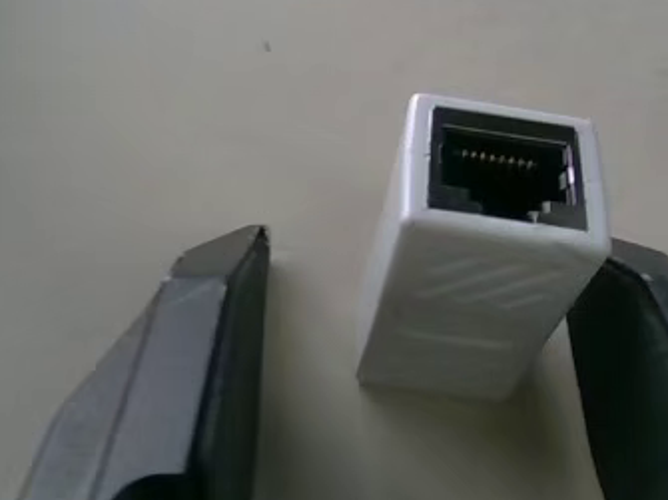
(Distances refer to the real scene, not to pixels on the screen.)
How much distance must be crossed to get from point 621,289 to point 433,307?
20mm

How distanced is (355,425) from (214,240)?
29 millimetres

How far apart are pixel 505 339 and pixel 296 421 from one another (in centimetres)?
2.7

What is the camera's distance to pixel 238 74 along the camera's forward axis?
0.123 meters

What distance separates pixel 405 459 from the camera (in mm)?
96

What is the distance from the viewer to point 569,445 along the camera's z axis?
9.9 centimetres

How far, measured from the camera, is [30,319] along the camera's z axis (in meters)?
0.097

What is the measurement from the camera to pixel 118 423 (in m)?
0.066

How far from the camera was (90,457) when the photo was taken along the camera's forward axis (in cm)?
6.4

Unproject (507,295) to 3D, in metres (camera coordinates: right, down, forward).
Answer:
(0.019, 0.005, 0.085)

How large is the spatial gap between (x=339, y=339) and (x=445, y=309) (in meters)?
0.020

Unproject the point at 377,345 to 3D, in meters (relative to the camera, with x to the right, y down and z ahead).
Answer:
(0.005, 0.011, 0.093)

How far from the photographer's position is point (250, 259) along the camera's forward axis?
9.3cm

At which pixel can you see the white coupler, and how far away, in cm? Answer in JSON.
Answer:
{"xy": [481, 251], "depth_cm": 8.0}

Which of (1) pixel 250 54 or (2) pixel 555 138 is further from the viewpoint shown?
(1) pixel 250 54

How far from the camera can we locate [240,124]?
11.7 cm
